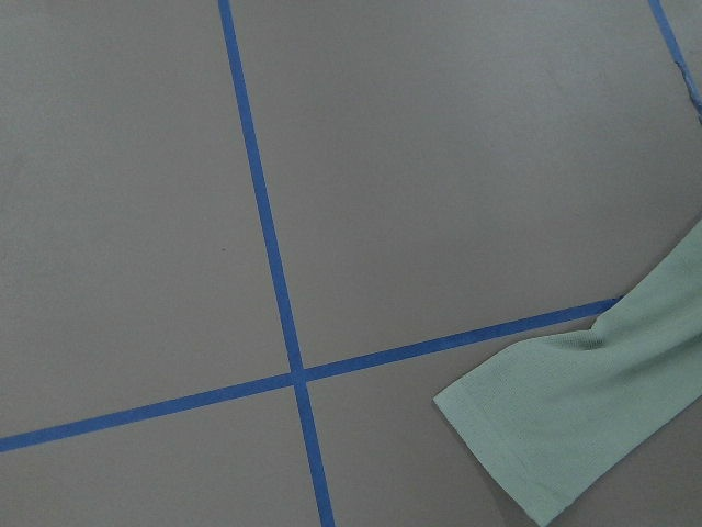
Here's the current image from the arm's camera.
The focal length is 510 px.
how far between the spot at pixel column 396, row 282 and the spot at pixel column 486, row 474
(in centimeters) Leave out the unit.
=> 16.1
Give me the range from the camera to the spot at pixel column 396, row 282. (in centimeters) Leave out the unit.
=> 41.4
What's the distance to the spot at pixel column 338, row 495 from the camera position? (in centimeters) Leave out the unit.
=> 37.8
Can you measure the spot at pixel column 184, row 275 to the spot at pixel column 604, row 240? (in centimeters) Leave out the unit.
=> 34.8
